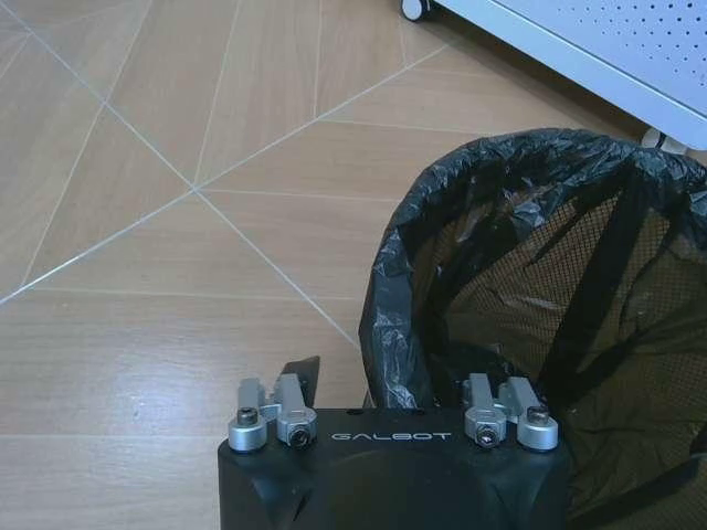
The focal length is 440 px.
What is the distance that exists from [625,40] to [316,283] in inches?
19.98

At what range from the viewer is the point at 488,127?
64.3cm

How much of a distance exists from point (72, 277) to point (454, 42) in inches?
27.04

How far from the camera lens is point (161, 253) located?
0.468 m

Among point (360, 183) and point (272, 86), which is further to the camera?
point (272, 86)

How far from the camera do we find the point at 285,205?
1.705 ft

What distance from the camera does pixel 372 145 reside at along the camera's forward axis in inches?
23.31

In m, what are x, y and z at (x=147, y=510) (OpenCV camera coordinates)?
(-0.166, 0.190, 0.344)

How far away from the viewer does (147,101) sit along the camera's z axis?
1.940ft

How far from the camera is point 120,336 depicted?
1.363 ft

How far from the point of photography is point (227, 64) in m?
0.652

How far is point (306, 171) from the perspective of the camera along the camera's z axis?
21.77 inches

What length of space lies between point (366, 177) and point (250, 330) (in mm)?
250

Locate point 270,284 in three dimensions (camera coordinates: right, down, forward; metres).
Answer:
(-0.090, 0.013, 0.461)

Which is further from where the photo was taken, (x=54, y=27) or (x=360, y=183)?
(x=54, y=27)

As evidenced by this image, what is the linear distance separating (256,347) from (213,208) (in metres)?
0.184

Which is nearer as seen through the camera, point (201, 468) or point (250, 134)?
point (201, 468)
